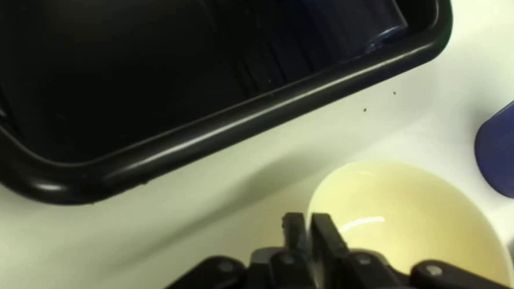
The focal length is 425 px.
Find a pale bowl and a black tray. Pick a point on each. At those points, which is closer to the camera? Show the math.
Pale bowl: at (408, 214), depth ≈ 18.8 cm
Black tray: at (199, 143), depth ≈ 16.7 cm
Compare the depths: 16.7 < 18.8
Answer: black tray
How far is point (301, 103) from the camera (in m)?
0.186
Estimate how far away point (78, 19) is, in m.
0.188
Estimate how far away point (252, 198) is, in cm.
20.0
